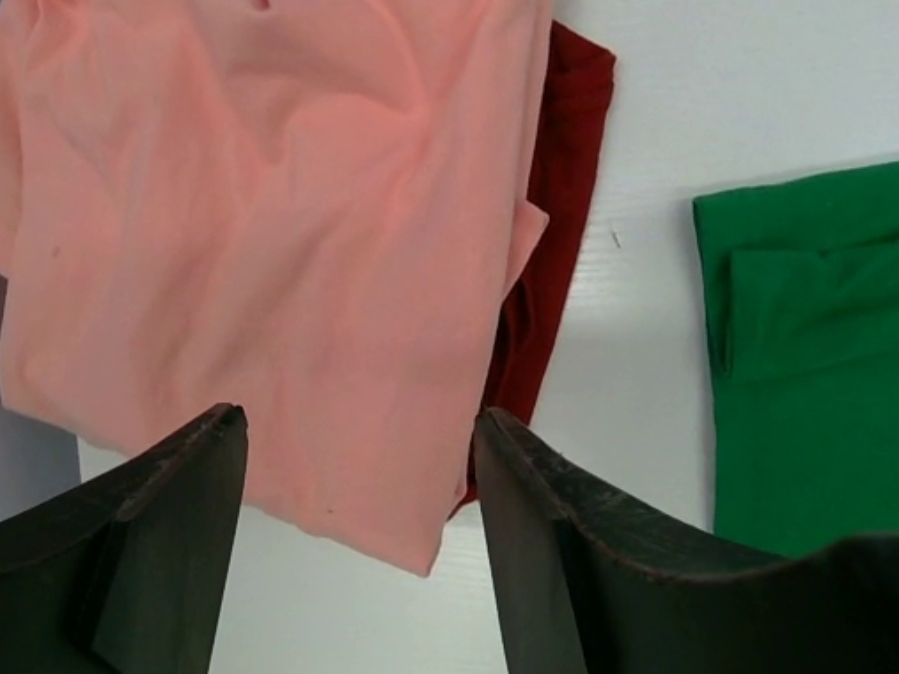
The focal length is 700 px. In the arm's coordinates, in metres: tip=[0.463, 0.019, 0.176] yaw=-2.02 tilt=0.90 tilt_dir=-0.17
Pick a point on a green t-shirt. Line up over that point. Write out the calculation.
Green t-shirt: at (825, 265)
Where the gripper would land: (459, 378)
Offset right in the image ≈ 0.121 m
Offset up in the image ≈ 0.039 m
Image right, in the arm's axes = (cos(yaw), sin(yaw)) = (cos(-2.02), sin(-2.02)) = (-0.434, -0.901)
Image up, in the arm's axes = (-sin(yaw), cos(yaw)) = (0.901, -0.434)
Move = offset right × image right + offset up × image up = 0.121 × (-0.434, -0.901) + 0.039 × (0.901, -0.434) = (-0.017, -0.126) m
Target = tip + move = (0.463, 0.019) + (-0.017, -0.126) = (0.446, -0.107) m
Distance to move = √((-0.017)² + (-0.126)²) = 0.127 m
Lined up before moving (within 0.02 m)? 0.127 ≥ 0.02, so no
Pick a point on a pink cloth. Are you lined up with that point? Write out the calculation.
Pink cloth: at (249, 153)
Where the gripper would land: (459, 378)
Offset right in the image ≈ -0.089 m
Offset up in the image ≈ 0.088 m
Image right, in the arm's axes = (cos(yaw), sin(yaw)) = (cos(-2.02), sin(-2.02)) = (-0.434, -0.901)
Image up, in the arm's axes = (-sin(yaw), cos(yaw)) = (0.901, -0.434)
Move = offset right × image right + offset up × image up = -0.089 × (-0.434, -0.901) + 0.088 × (0.901, -0.434) = (0.118, 0.042) m
Target = tip + move = (0.463, 0.019) + (0.118, 0.042) = (0.581, 0.061) m
Distance to move = √(0.118² + 0.042²) = 0.125 m
Lined up (within 0.02 m)? 0.125 ≥ 0.02, so no
